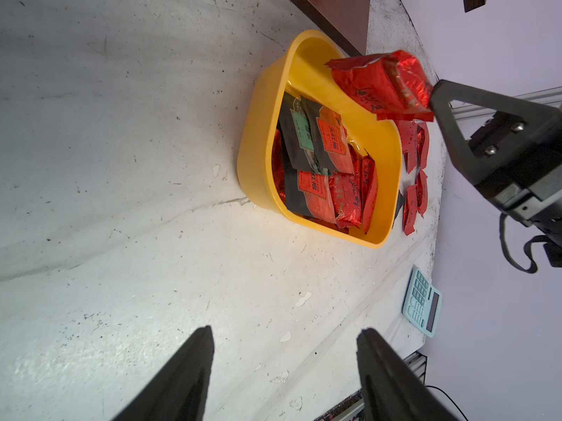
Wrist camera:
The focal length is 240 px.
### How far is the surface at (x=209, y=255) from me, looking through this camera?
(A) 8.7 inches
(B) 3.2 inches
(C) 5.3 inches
(A)

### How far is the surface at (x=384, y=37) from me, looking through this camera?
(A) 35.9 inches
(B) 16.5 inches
(B)

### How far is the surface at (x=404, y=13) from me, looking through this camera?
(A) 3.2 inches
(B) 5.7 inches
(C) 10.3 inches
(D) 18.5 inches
(D)

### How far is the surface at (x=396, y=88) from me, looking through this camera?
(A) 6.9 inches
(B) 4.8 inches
(A)

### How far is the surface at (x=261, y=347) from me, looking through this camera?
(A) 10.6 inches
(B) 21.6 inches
(A)

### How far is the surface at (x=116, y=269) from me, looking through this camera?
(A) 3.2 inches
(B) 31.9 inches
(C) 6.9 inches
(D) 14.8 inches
(C)

